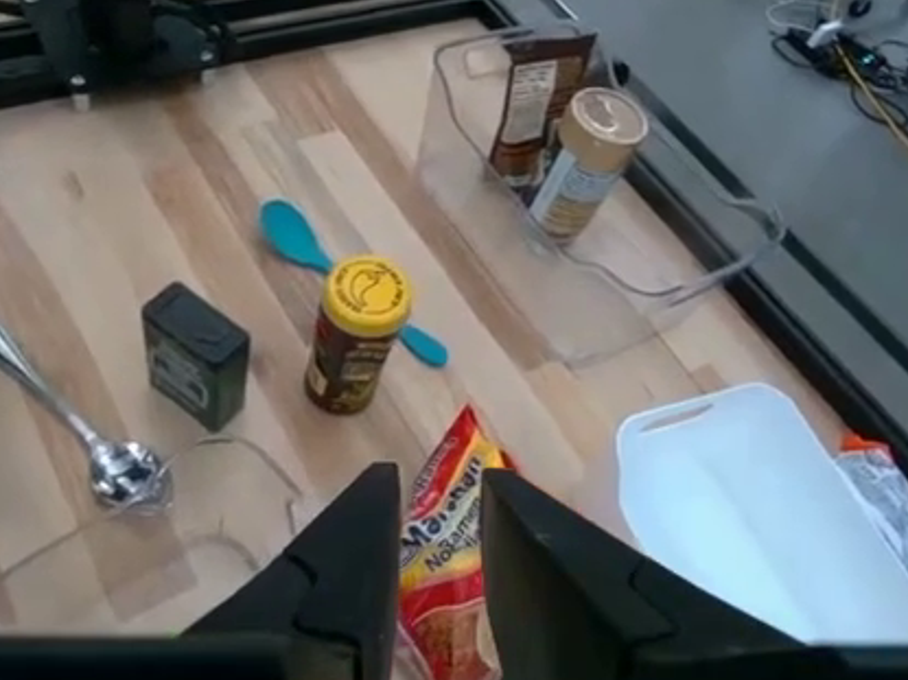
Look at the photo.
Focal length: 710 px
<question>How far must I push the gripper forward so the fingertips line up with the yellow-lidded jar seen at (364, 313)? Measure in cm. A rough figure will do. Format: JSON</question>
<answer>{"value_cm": 28}</answer>
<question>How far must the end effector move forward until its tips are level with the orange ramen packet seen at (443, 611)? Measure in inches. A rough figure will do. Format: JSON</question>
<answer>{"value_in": 8}</answer>
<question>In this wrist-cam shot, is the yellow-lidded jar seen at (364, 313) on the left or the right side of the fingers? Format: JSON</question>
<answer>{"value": "left"}</answer>
